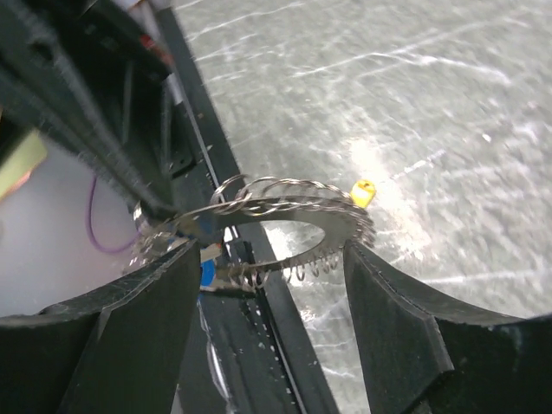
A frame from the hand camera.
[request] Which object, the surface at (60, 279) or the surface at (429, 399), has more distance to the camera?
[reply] The surface at (60, 279).
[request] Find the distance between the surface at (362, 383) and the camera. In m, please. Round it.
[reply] 0.31 m.
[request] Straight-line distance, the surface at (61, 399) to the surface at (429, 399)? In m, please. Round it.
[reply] 0.07 m.
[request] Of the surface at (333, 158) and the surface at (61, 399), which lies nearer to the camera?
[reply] The surface at (61, 399).
